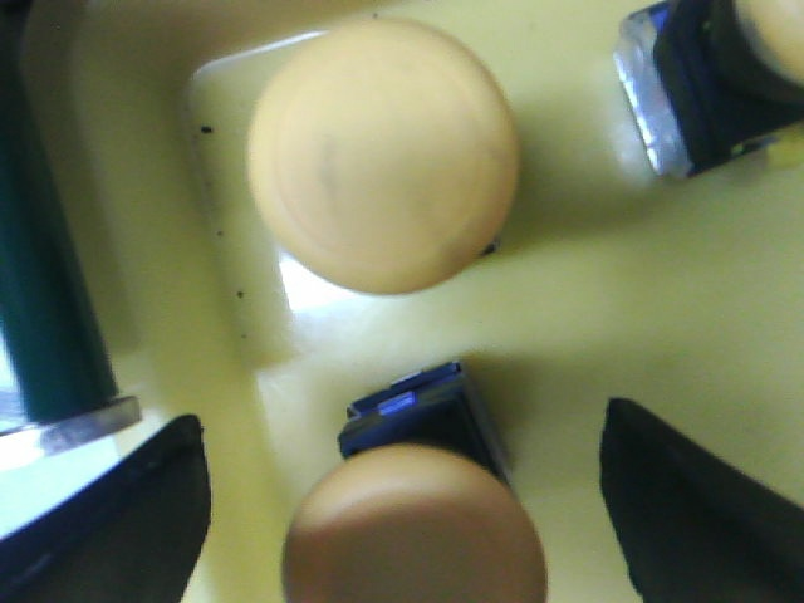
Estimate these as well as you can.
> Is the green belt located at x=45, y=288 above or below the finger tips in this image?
Above.
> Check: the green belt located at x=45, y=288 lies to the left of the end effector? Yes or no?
Yes.
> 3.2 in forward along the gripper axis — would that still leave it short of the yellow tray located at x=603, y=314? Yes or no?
No.
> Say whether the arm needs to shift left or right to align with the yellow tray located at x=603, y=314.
Right.
